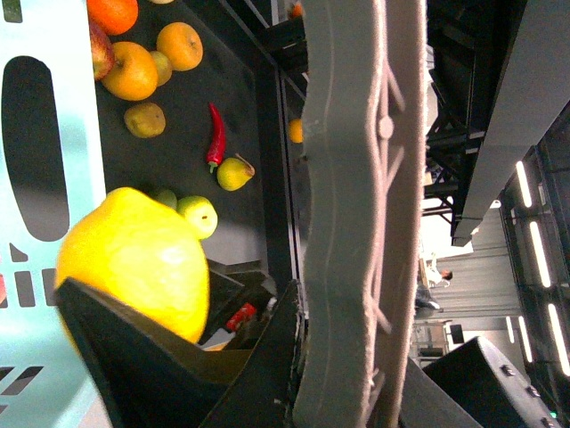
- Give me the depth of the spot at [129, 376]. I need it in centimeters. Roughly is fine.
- 10 centimetres
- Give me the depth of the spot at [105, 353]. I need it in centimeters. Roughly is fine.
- 10 centimetres
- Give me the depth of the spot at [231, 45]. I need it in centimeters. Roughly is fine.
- 91 centimetres
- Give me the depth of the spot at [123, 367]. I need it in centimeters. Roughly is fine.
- 11 centimetres
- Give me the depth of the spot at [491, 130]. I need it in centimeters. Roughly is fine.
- 65 centimetres
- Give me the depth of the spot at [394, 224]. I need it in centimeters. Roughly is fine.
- 6 centimetres
